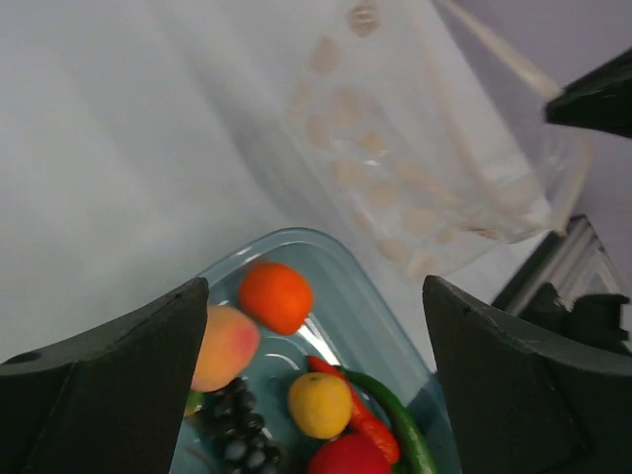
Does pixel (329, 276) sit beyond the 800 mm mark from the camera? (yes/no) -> No.
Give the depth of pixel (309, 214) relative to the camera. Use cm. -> 46.9 cm.
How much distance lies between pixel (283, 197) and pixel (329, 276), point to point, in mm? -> 109 mm.
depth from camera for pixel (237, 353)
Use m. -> 0.321 m.
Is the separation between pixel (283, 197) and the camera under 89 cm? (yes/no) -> Yes.
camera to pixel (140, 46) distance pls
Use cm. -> 41.2 cm.
